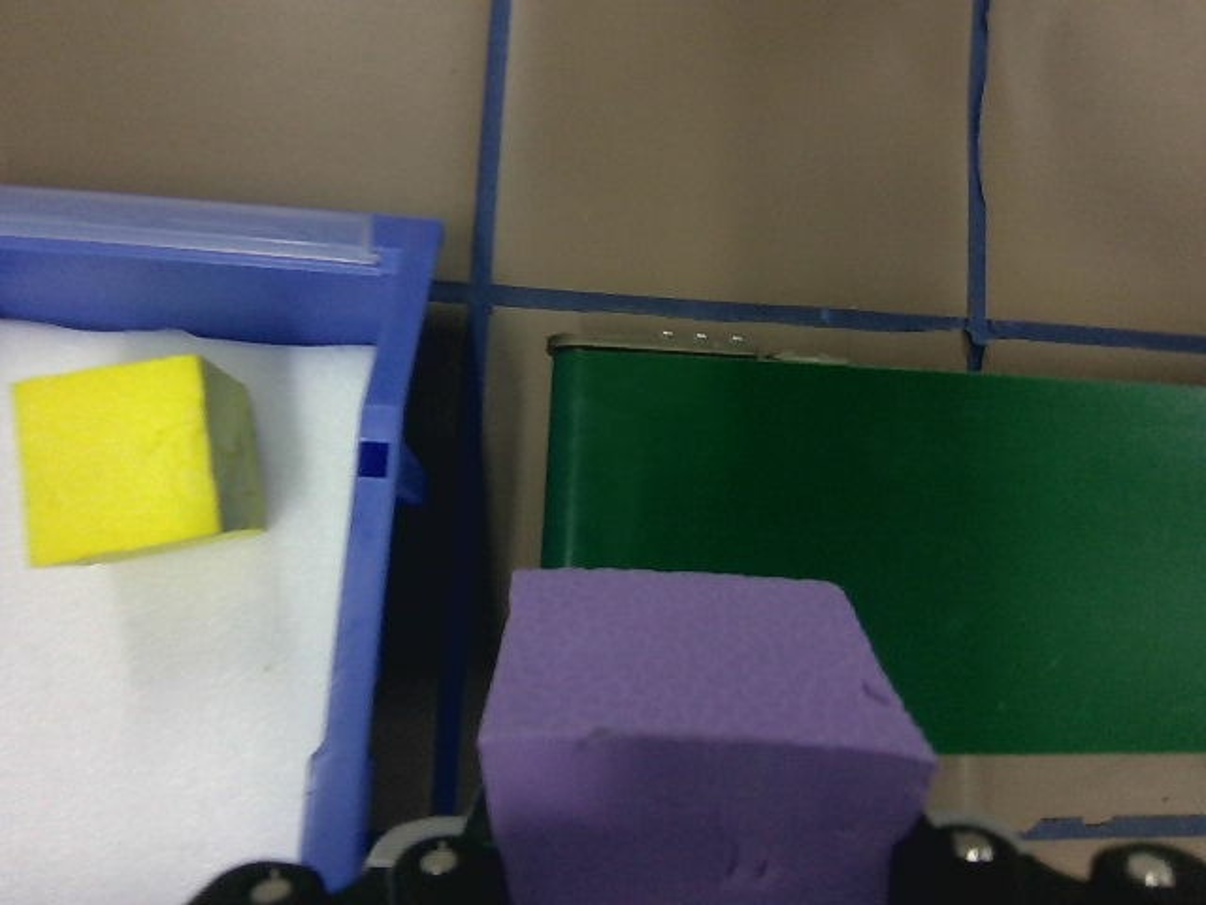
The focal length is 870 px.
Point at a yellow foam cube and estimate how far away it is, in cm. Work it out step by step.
Location: (140, 460)
Edge pixels: (122, 364), (149, 548)
Size in the image = √((149 - 122)² + (548 - 364)²) = 186 px
Actual size ≈ 6.2 cm
Depth = focal length × actual size / size in the image = 870 × 6.2 / 186 = 29.0 cm
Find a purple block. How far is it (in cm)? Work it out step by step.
Location: (698, 740)
Edge pixels: (479, 737), (922, 737)
Size in the image = 922 - 479 = 443 px
Actual size ≈ 6.2 cm
Depth = focal length × actual size / size in the image = 870 × 6.2 / 443 = 12.2 cm
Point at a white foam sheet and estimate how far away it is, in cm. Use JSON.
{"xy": [164, 677], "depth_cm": 33.4}
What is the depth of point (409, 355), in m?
0.277
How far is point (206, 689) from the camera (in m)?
0.336
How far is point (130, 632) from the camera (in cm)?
33.5
